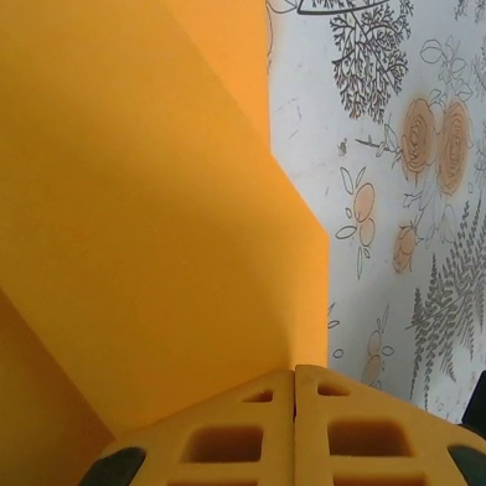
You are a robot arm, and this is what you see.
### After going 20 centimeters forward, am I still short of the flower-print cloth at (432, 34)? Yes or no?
no

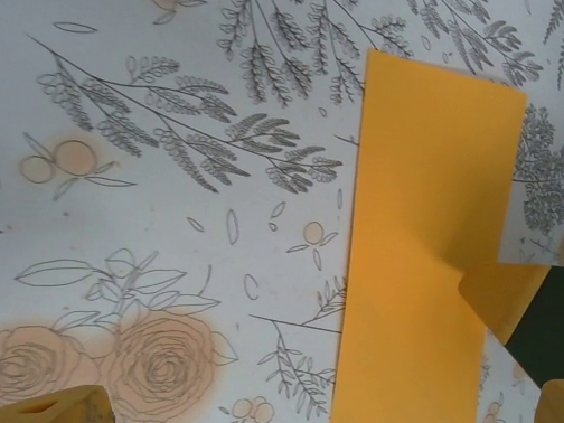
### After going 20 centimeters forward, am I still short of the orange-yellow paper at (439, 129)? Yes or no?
no

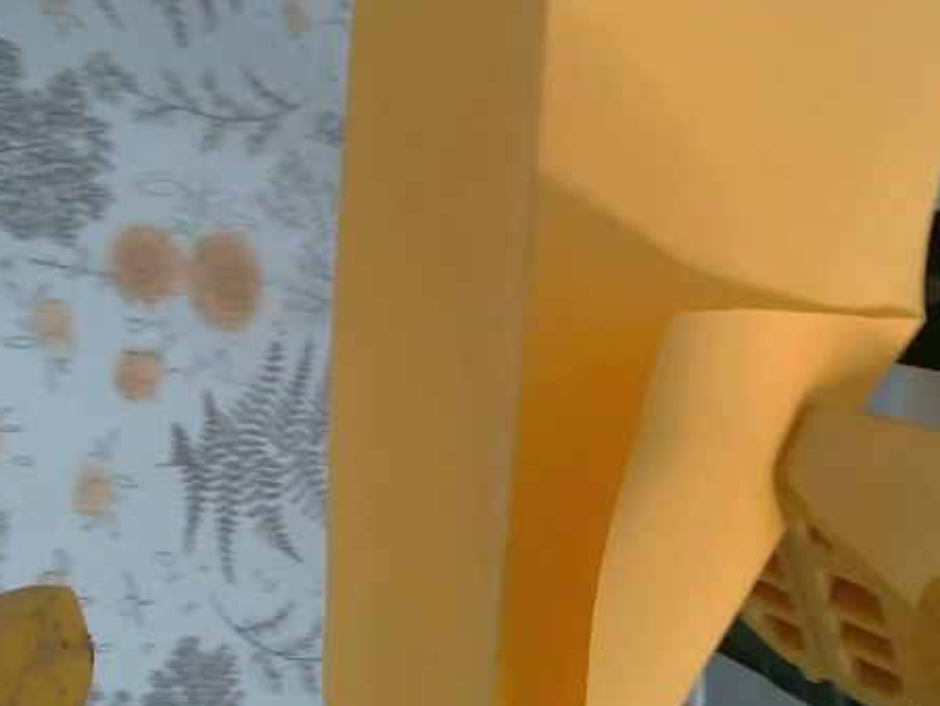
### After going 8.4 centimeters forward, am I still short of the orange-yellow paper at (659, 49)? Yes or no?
no

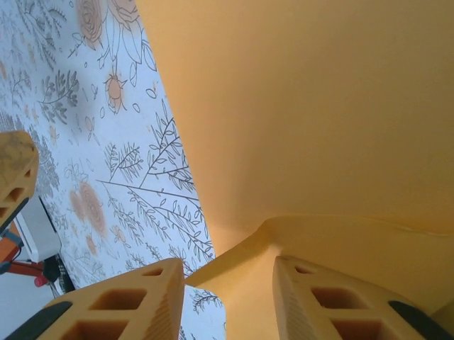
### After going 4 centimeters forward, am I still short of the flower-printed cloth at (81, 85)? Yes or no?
yes

